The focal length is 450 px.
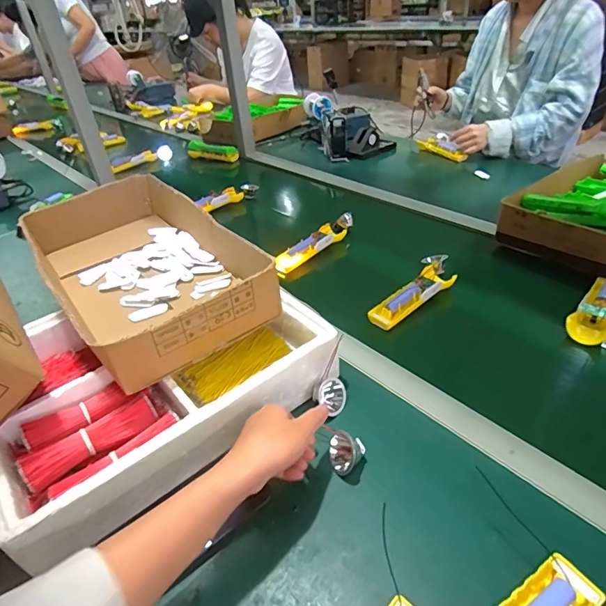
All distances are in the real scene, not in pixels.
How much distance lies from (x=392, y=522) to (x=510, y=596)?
11.2 centimetres

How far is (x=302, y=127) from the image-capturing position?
1.40 meters

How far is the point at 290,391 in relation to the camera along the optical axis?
522 millimetres

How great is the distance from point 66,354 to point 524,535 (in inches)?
23.05

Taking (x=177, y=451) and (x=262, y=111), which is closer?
(x=177, y=451)

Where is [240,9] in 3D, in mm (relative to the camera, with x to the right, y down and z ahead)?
(-240, -1132, 1717)

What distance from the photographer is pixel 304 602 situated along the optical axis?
38.0 cm

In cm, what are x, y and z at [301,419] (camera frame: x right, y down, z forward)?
(-0.1, 11.3, 43.3)

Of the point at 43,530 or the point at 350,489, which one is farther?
the point at 350,489

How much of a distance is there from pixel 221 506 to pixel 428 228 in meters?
1.27

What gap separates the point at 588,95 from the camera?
108.0cm

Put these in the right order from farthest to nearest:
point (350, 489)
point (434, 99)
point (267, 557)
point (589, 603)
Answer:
1. point (434, 99)
2. point (350, 489)
3. point (267, 557)
4. point (589, 603)

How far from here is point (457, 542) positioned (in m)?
0.41

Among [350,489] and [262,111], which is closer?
[350,489]

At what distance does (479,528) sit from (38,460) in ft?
1.41

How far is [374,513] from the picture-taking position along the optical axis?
0.44 meters

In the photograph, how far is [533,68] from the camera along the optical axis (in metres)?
1.15

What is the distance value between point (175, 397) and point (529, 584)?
37.3 cm

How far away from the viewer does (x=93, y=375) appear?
1.719 ft

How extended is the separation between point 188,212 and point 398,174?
953 millimetres

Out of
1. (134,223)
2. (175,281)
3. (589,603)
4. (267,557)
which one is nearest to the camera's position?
(589,603)

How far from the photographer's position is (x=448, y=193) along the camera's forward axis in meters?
1.25

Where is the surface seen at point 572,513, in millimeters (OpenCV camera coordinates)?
(251, 195, 413)
